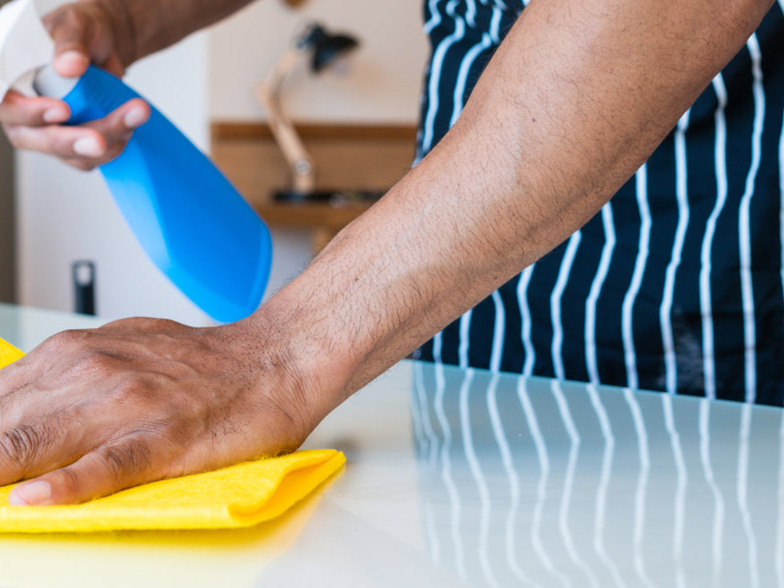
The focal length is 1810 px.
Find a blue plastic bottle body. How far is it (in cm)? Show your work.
Pixel: (181, 208)
Edge pixels: (85, 74), (254, 310)
Span in the image = √((254 - 85)² + (310 - 74)²) = 290 px
Physical span ≈ 15.9 cm
Distance = focal length × physical span / span in the image = 1810 × 15.9 / 290 = 99.2 cm
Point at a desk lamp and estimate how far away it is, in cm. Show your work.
Pixel: (281, 121)
Edge pixels: (286, 200), (313, 23)
Span in the image = √((313 - 286)² + (200 - 23)²) = 179 px
Physical span ≈ 37.5 cm
Distance = focal length × physical span / span in the image = 1810 × 37.5 / 179 = 379.2 cm
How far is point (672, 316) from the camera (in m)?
1.083
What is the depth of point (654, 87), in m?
0.788
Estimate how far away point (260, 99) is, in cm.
380.2
